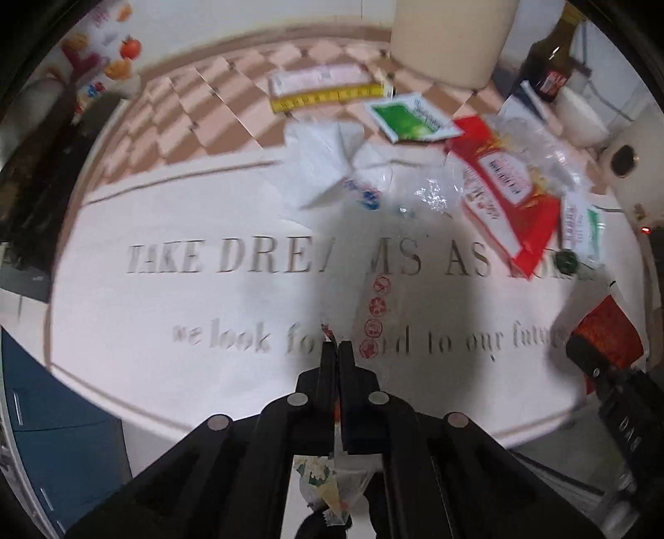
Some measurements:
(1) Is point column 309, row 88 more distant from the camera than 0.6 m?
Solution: no
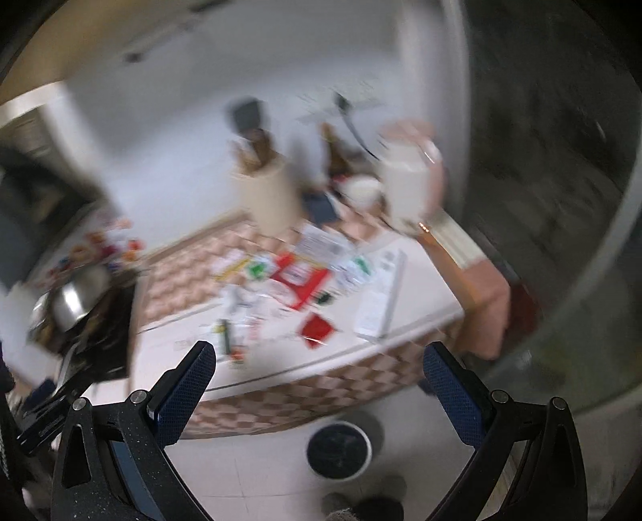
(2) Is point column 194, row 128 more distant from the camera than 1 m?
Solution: no
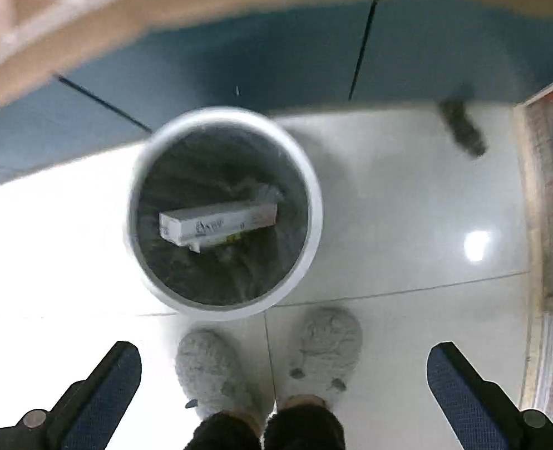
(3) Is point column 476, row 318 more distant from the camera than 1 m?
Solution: no
